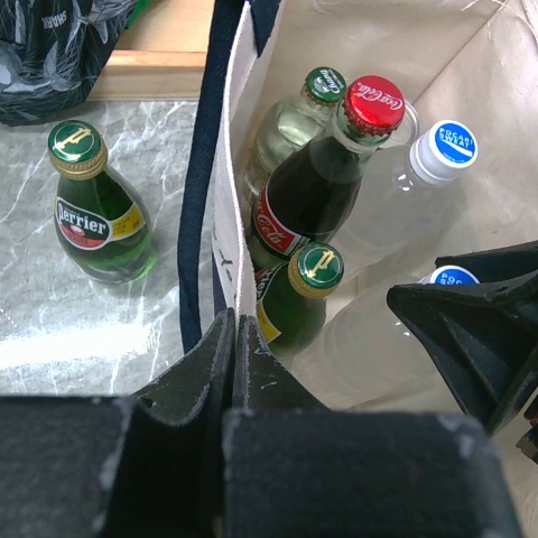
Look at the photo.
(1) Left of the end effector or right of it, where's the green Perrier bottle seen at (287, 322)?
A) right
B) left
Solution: A
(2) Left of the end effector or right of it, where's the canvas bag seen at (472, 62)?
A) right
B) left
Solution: A
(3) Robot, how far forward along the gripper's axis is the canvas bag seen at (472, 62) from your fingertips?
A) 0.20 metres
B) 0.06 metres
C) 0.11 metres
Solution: A
